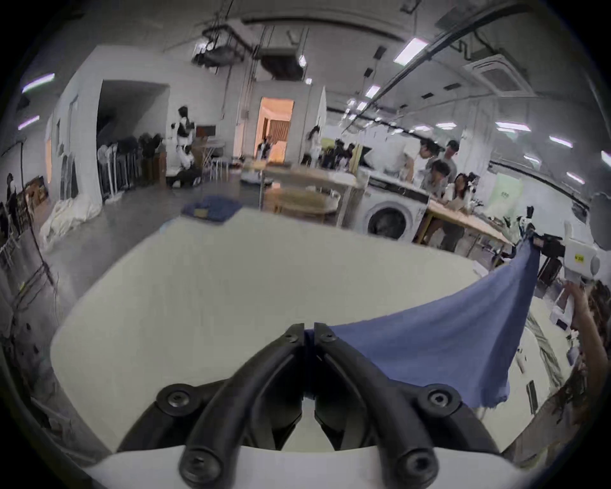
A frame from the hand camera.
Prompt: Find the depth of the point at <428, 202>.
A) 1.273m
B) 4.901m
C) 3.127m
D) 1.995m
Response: A

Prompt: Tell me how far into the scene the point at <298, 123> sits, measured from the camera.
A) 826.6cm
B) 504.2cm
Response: B

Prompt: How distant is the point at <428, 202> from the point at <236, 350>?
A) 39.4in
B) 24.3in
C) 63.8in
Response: C

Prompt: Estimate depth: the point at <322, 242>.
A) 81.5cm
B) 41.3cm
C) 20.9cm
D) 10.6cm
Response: A

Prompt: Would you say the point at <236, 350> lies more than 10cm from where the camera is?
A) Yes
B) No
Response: A

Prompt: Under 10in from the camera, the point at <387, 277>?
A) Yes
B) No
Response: B

